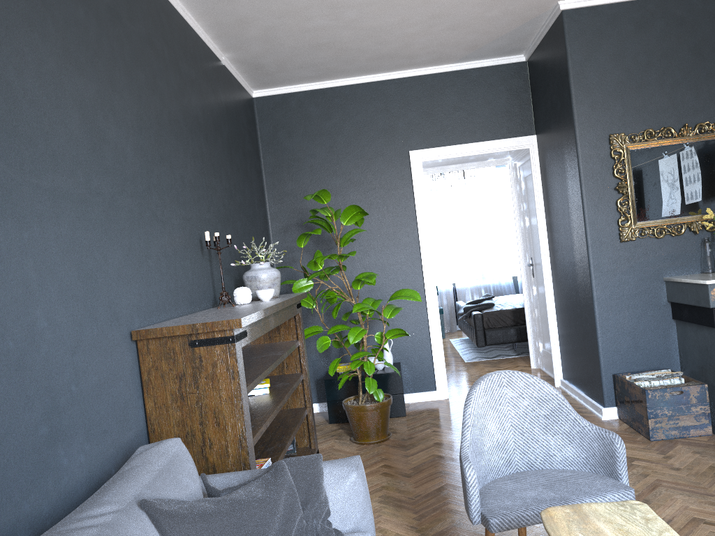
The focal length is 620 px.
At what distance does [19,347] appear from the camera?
178cm

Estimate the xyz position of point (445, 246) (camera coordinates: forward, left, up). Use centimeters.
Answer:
(1015, -145, 52)

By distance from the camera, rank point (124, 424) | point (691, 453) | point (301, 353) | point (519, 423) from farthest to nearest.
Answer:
1. point (301, 353)
2. point (691, 453)
3. point (519, 423)
4. point (124, 424)

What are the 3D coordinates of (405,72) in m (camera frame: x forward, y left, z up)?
(5.59, -0.43, 1.85)

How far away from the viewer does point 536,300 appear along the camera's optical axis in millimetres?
6356

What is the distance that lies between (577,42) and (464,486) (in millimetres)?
3465

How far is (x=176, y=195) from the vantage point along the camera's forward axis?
328cm

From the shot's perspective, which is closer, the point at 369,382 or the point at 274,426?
the point at 274,426

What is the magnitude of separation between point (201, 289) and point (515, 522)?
2131 mm

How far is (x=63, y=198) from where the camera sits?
2124 millimetres

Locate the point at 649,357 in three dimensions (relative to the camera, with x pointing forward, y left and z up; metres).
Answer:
(4.45, -2.10, -0.57)

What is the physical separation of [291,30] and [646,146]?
263cm

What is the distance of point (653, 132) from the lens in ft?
14.3

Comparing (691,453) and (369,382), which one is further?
(369,382)

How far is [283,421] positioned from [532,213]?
345cm

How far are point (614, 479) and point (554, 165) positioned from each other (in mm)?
3236

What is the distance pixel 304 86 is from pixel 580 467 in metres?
4.26

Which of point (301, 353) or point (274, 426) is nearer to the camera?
point (274, 426)

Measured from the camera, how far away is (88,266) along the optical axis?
224 cm

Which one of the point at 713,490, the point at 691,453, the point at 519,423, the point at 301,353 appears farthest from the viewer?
the point at 301,353

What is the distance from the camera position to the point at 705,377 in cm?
409

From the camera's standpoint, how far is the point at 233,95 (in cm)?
490

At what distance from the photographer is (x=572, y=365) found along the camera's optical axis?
5.22 m
